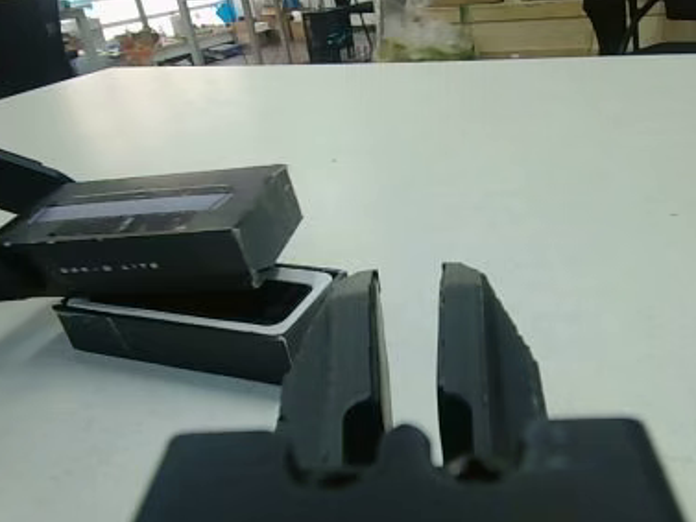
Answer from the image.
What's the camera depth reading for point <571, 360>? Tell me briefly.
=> 177 mm or so.
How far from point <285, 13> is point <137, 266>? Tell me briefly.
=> Close to 3905 mm.
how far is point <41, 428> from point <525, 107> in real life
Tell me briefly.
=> roughly 420 mm
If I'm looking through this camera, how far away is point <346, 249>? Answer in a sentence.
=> The depth is 279 mm.
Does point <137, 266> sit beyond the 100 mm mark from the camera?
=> yep
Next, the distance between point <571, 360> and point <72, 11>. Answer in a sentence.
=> It's about 4095 mm.
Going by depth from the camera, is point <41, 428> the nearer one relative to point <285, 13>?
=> yep
